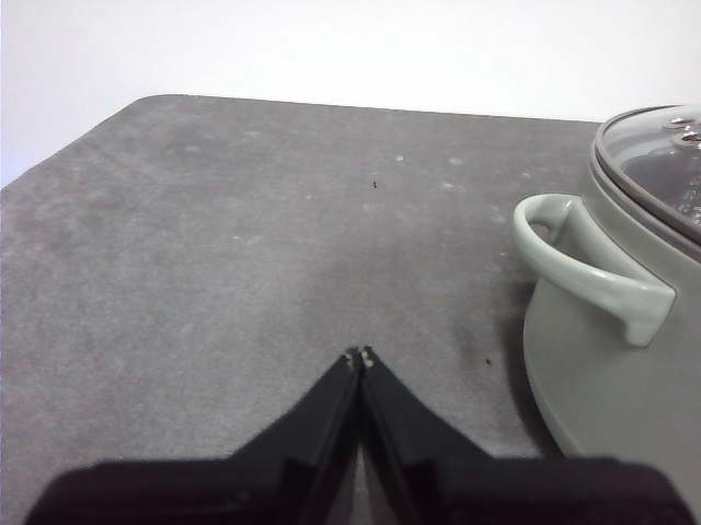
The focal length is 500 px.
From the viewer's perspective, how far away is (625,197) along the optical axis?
0.188 meters

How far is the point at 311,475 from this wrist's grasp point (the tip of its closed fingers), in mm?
62

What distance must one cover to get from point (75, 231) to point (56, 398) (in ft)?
0.589

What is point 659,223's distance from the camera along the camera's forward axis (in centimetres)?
17.0

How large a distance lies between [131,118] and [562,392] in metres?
0.614

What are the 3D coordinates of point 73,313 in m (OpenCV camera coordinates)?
(-0.179, 0.032, 0.314)

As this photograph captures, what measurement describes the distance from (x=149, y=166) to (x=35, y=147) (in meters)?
0.395

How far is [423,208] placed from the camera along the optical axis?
470 millimetres

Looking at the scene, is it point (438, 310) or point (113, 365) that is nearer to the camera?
point (113, 365)

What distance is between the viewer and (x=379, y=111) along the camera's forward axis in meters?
0.723

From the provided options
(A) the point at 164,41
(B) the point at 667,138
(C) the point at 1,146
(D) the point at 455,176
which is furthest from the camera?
(C) the point at 1,146

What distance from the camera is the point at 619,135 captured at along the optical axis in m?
0.243

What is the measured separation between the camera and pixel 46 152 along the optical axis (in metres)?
0.775

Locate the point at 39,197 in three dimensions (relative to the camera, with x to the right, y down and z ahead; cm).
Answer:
(-28.1, -5.8, 44.0)

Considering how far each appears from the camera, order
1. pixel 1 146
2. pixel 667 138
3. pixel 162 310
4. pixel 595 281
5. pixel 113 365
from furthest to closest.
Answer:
pixel 1 146 → pixel 162 310 → pixel 113 365 → pixel 667 138 → pixel 595 281

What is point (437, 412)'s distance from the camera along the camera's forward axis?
268 millimetres

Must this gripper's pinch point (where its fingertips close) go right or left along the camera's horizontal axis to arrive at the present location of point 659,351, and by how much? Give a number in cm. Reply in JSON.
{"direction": "right", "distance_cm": 10.3}

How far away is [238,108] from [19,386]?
51.6 cm

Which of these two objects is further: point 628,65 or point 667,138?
point 628,65

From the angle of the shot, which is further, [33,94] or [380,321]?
[33,94]

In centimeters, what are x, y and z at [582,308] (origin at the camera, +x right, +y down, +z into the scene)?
(9.3, 1.9, 20.9)

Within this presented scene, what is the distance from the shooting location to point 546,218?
216 millimetres

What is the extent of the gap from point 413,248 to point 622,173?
0.727 ft

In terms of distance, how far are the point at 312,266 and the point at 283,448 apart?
297mm

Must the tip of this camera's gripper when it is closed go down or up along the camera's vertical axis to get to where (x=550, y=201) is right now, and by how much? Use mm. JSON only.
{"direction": "up", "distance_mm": 53}

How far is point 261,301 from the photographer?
0.337m

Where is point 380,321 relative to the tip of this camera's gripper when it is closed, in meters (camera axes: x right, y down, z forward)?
(0.014, 0.011, 0.195)
